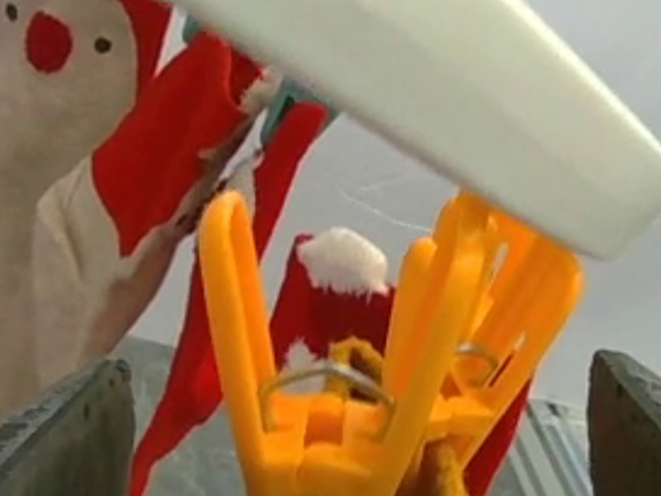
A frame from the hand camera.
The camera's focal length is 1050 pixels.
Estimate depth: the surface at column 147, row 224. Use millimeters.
Approx. 383 millimeters.
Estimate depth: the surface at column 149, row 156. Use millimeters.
Approx. 376 millimeters.
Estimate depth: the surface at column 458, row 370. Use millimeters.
Approx. 181 millimeters.
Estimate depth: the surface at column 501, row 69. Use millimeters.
Approx. 100 millimeters.
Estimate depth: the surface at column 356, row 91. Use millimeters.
Approx. 91 millimeters.
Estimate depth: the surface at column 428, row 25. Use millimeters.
Approx. 91 millimeters.
